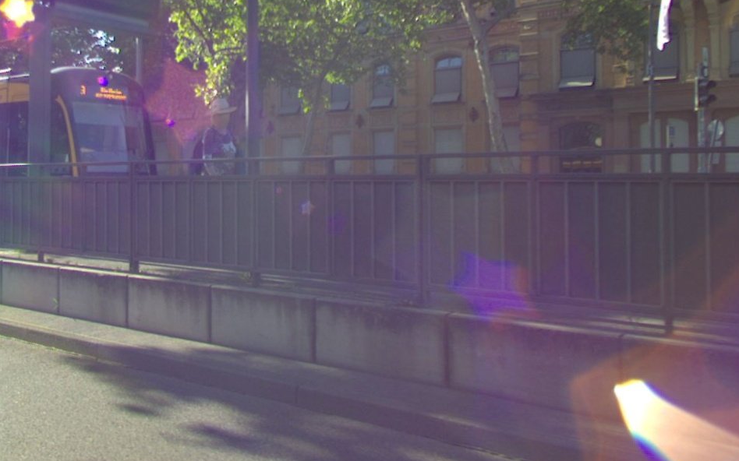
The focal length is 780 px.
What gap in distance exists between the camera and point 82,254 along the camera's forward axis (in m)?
7.00

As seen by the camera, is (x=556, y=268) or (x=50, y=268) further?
(x=50, y=268)

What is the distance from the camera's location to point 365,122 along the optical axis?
46786 mm

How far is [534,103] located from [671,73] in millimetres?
5976

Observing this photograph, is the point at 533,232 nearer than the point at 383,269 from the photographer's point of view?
Yes

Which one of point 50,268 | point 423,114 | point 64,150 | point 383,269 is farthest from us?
point 423,114

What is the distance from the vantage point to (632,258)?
4.49 meters

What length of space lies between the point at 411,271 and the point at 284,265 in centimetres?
104

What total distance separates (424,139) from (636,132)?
11777 mm

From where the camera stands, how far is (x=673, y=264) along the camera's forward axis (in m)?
4.36

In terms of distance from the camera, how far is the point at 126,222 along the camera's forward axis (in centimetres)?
666

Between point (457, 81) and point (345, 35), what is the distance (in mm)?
11265

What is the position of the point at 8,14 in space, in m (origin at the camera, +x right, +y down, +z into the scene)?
(-22.03, -12.77, 43.95)

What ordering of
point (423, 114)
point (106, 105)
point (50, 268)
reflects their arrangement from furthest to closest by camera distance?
point (423, 114)
point (106, 105)
point (50, 268)

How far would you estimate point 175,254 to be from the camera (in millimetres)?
6342

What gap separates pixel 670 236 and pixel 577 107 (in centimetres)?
3531

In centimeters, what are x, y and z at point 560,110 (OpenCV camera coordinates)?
(891, -561, 3869)

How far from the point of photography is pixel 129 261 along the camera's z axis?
6.65 meters

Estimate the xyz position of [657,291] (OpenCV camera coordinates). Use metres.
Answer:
(1.47, 0.30, 4.44)

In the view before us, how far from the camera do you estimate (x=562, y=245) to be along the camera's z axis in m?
4.69

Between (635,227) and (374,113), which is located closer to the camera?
(635,227)

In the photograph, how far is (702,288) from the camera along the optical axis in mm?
4306

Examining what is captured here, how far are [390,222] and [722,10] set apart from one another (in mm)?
34340
